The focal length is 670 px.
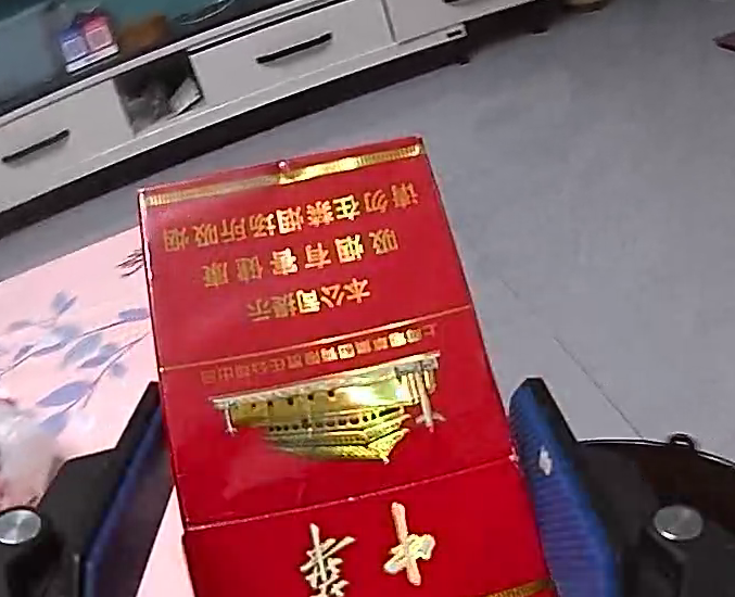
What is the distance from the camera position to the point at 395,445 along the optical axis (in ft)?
0.340

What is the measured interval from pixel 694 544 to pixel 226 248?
8.8 cm

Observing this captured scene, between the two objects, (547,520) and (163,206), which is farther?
(163,206)

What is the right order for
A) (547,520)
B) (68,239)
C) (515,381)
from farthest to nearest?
(68,239) → (515,381) → (547,520)

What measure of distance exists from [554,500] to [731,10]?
2.439 meters

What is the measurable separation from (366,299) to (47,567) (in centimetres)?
6.6

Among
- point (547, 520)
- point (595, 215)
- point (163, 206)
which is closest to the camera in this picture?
point (547, 520)

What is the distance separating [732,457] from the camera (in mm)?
721

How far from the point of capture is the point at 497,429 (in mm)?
107

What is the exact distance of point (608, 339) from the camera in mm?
954

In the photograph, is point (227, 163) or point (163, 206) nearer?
point (163, 206)

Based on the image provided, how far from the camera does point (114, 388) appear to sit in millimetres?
455

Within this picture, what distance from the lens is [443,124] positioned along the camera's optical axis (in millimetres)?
1735

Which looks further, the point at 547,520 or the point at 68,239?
the point at 68,239

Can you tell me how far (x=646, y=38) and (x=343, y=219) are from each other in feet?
7.002

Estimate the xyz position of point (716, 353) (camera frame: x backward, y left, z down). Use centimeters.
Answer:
(-86.1, -49.5, 8.8)

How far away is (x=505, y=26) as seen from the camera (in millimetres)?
2149

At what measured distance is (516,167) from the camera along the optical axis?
4.727 feet

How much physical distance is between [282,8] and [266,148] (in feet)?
1.394

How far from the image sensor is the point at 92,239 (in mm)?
1748

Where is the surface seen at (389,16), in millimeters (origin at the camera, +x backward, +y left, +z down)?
(-1936, -70, -865)

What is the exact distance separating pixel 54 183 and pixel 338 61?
0.961 metres

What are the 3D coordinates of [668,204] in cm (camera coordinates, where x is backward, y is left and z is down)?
(-117.9, -57.5, -16.8)
